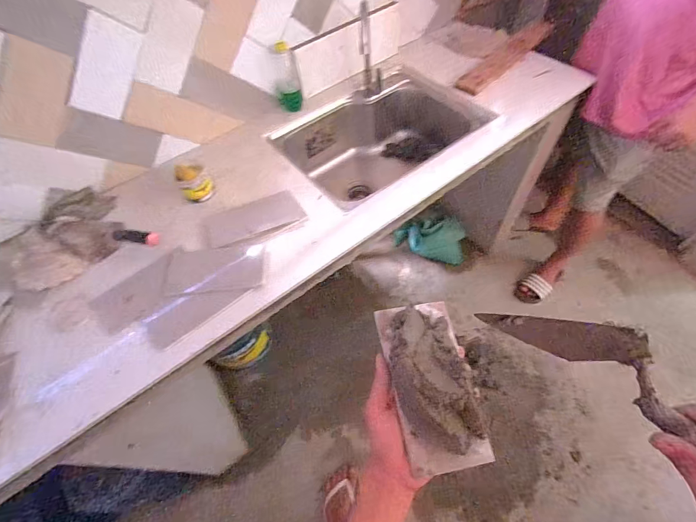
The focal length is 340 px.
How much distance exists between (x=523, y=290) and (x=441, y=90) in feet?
3.198

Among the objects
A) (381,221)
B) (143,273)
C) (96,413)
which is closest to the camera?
(96,413)

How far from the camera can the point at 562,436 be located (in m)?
1.249

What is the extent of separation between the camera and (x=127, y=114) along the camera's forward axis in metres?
0.812

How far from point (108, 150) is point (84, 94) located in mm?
131

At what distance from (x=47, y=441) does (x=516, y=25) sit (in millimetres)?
1686

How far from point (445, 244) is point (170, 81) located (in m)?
1.257

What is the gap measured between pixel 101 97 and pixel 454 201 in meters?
1.296

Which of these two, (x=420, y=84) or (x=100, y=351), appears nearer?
(x=100, y=351)

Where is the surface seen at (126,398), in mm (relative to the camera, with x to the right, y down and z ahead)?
(-387, 240, 595)

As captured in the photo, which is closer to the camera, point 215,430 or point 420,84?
point 420,84

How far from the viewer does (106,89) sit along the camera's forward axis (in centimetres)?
75.6

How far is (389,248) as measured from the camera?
5.732 ft

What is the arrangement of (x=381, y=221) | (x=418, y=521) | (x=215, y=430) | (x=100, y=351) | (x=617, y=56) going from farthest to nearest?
(x=215, y=430), (x=418, y=521), (x=617, y=56), (x=381, y=221), (x=100, y=351)

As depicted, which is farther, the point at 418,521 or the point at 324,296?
the point at 324,296

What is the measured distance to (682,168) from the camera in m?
1.473

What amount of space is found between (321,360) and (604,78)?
1.508 m

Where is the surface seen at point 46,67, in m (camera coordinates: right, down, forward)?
(-0.593, -0.380, 0.671)

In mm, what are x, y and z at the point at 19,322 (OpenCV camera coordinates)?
(-656, 122, 683)

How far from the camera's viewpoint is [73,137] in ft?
2.568

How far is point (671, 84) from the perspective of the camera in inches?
36.66

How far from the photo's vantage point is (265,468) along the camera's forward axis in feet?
4.154

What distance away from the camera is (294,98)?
40.19 inches
